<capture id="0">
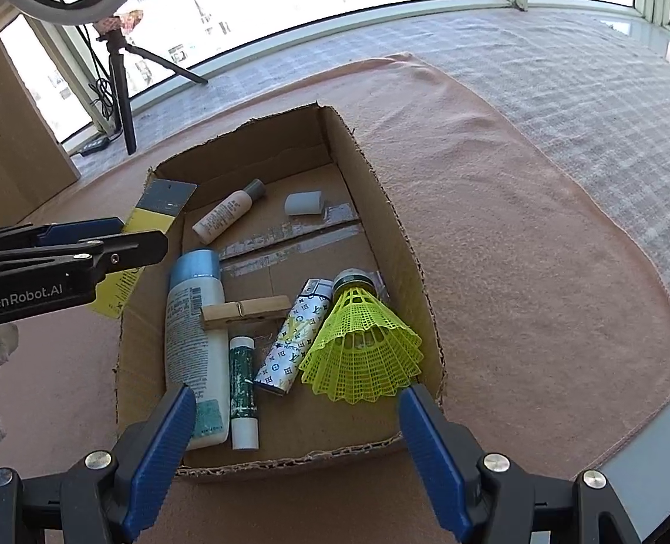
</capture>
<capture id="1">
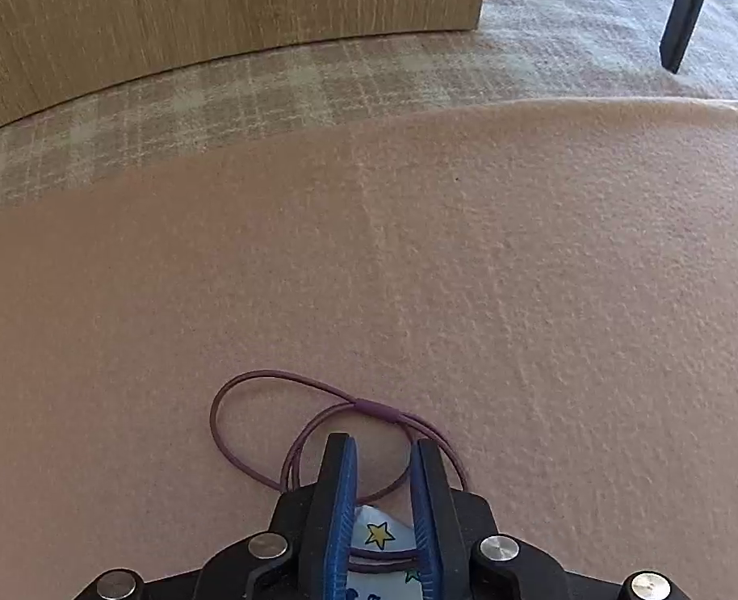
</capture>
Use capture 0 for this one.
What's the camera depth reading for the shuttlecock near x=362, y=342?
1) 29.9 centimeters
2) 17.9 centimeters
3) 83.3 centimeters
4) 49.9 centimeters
2
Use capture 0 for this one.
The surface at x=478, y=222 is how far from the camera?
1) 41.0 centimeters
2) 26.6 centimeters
2
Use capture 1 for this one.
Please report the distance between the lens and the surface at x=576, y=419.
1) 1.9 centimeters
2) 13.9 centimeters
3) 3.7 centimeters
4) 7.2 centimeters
2
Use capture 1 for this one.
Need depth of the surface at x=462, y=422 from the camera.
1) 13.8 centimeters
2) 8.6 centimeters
1
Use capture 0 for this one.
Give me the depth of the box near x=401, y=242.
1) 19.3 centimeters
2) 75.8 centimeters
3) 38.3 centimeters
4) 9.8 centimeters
1
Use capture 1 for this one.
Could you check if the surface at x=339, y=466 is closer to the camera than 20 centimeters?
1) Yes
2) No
1
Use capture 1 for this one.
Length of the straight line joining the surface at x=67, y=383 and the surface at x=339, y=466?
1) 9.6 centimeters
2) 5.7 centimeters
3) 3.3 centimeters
1
